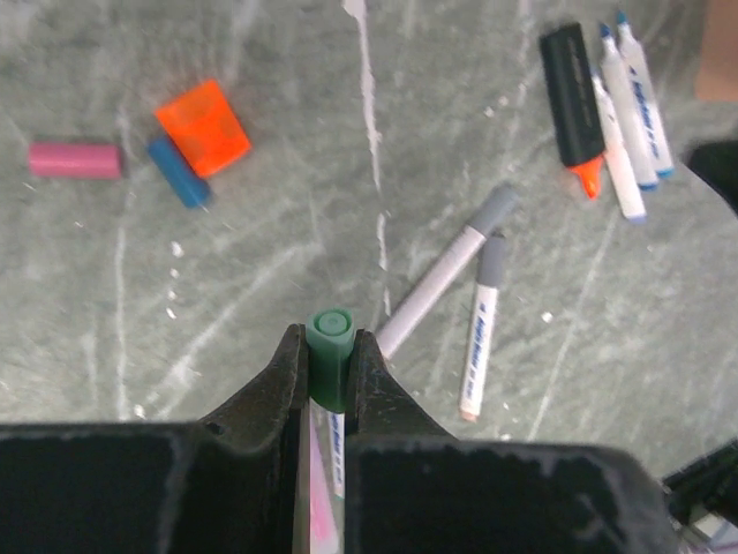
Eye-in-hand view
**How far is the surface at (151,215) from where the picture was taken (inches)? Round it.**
Its depth is about 8 inches.

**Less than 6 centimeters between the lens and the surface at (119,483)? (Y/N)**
Y

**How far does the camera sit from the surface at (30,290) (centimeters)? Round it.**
20 centimeters.

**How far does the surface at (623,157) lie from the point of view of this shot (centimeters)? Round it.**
I'd say 31 centimeters.

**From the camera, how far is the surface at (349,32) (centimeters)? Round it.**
The surface at (349,32) sits about 22 centimeters away.

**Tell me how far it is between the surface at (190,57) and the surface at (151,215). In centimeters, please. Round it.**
Around 7 centimeters, point to point.

